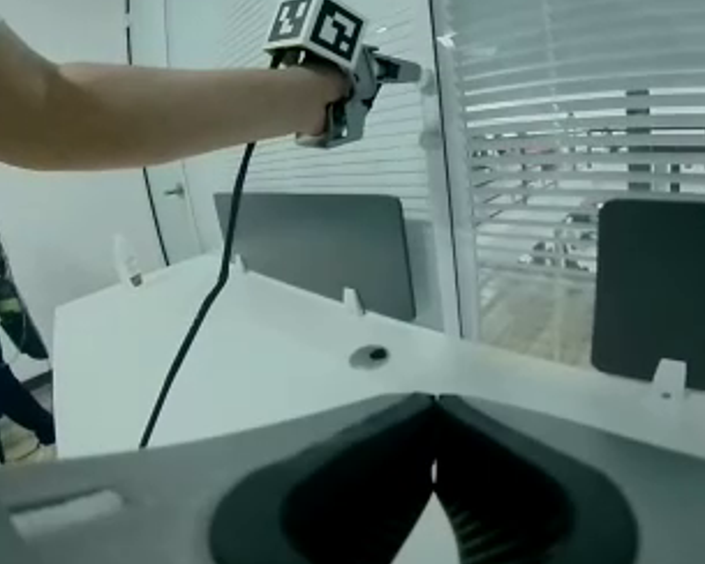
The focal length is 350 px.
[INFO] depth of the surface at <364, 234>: 0.623 metres
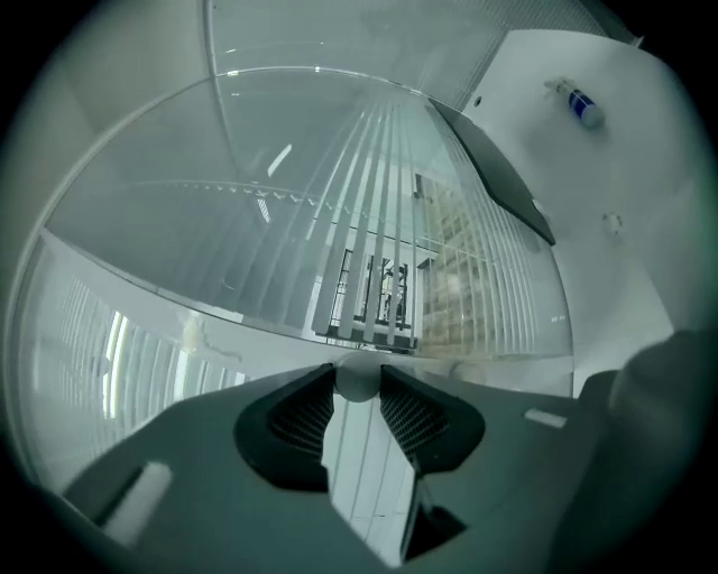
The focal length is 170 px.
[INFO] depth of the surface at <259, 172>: 0.191 metres
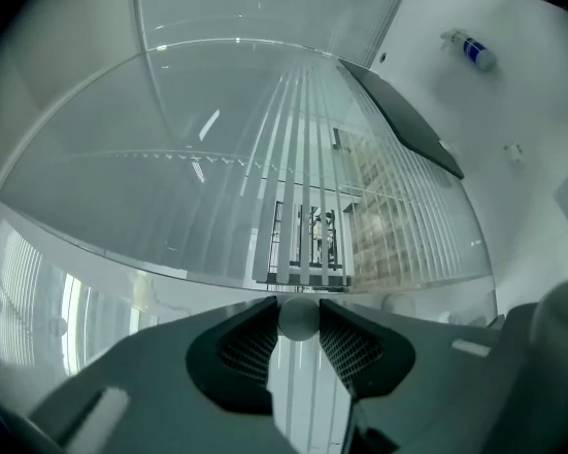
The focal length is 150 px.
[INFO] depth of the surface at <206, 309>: 0.104 metres
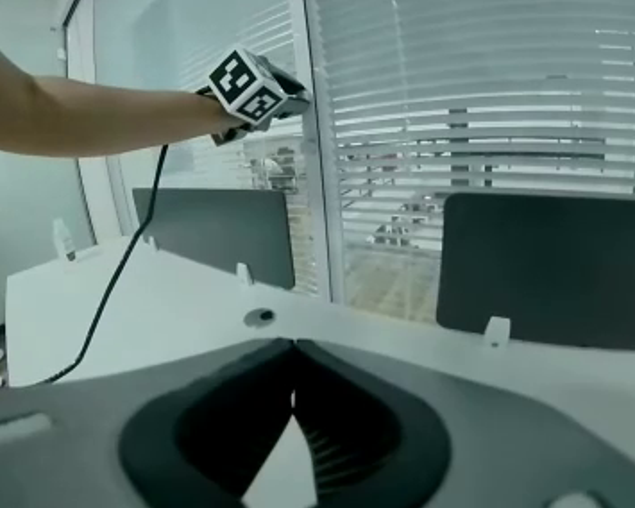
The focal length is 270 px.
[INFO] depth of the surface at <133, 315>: 0.577 metres
